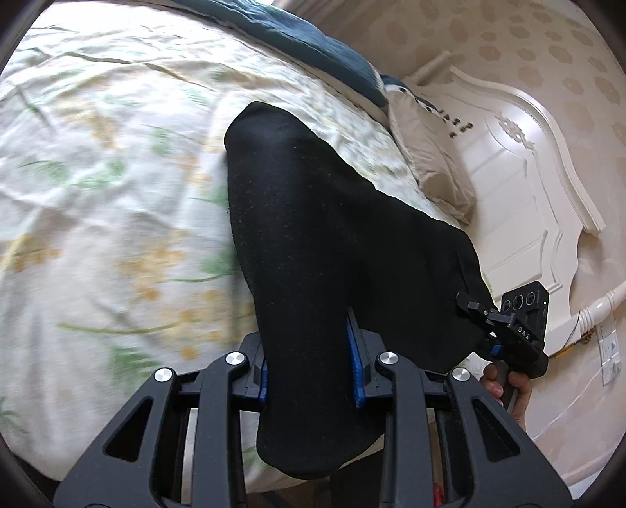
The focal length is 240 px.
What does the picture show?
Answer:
Two grippers hold a piece of black fabric over a bed with a floral cover, with a pale headboard and patterned wallpaper behind it.
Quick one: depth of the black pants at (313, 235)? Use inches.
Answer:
4.7 in
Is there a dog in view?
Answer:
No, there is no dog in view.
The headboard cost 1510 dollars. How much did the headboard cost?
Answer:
The headboard cost 1510 dollars.
